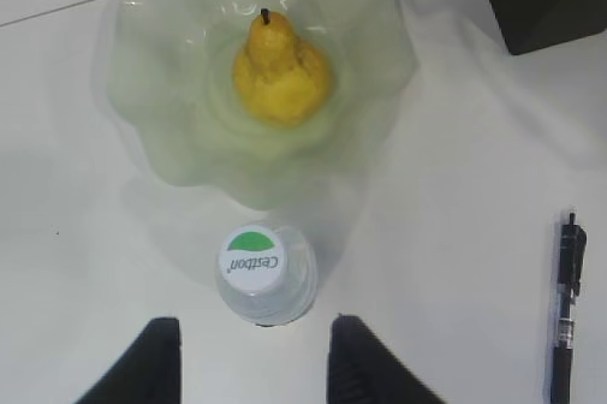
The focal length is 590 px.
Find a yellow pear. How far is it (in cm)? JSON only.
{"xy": [283, 76], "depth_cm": 40.3}
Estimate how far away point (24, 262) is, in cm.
46.9
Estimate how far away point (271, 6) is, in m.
0.479
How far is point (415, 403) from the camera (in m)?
0.086
